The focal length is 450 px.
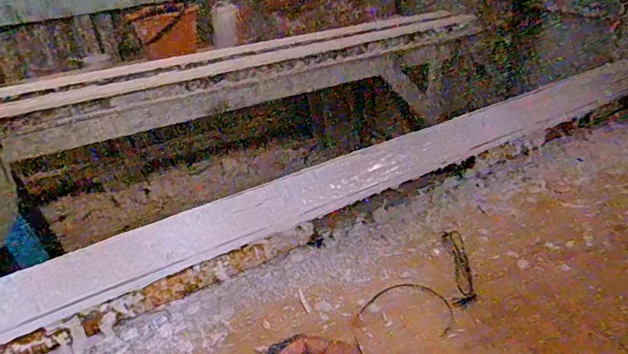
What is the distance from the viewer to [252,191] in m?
0.73

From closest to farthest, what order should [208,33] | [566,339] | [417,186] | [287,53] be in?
1. [566,339]
2. [417,186]
3. [287,53]
4. [208,33]

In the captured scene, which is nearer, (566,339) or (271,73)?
(566,339)

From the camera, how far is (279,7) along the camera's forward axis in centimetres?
204.3

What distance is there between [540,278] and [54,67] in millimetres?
2203

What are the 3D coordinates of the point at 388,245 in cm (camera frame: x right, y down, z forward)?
(11.7, 10.7, 70.3)

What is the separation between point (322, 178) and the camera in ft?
2.46

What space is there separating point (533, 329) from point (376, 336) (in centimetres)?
19.1

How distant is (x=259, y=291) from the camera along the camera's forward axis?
62.8cm

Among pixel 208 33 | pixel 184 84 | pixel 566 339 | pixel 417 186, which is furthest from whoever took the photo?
pixel 208 33

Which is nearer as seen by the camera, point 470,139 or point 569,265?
point 569,265

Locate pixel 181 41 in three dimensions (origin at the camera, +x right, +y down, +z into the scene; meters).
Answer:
(-0.559, -0.574, 1.901)

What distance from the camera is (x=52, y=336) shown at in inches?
21.57

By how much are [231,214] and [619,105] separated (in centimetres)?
76.0

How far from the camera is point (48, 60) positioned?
2.06 m

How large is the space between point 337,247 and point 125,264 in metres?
0.31

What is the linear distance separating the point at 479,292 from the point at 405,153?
0.960 ft

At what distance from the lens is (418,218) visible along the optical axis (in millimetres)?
754

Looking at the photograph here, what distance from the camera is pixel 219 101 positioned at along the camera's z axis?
1510mm

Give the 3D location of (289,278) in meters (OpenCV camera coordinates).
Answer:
(-0.035, 0.146, 0.648)

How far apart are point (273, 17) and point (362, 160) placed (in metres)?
1.46

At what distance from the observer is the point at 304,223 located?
68.5cm
